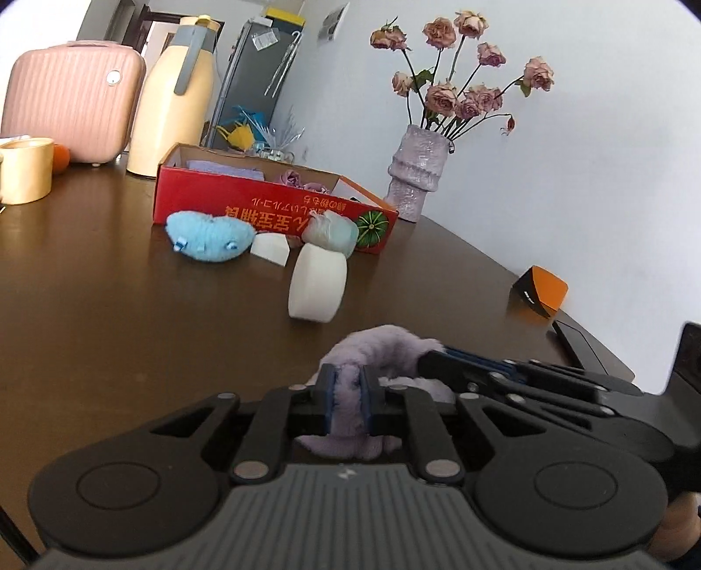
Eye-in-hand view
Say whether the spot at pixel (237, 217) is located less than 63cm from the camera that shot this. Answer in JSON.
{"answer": true}

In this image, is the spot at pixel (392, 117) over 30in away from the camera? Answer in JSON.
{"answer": true}

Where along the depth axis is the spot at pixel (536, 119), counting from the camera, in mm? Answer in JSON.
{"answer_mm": 660}

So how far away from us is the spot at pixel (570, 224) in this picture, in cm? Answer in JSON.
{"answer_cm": 60.9}

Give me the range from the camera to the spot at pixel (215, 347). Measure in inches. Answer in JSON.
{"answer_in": 7.9}

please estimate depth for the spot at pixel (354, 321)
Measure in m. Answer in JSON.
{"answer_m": 0.289}

